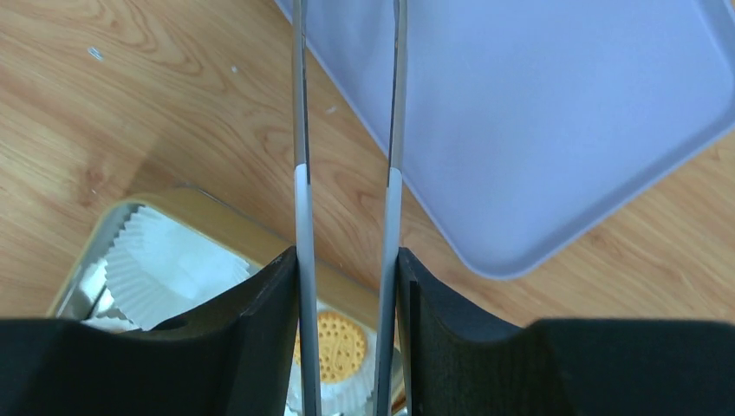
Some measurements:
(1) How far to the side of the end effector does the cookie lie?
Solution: left: 0.7 centimetres
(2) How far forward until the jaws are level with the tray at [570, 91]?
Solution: 12.9 centimetres
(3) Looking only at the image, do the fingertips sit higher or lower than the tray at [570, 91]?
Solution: lower
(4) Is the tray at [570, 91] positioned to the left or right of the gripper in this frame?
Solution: right
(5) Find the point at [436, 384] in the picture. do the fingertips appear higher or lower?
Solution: higher
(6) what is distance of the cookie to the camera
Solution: 24.2 centimetres
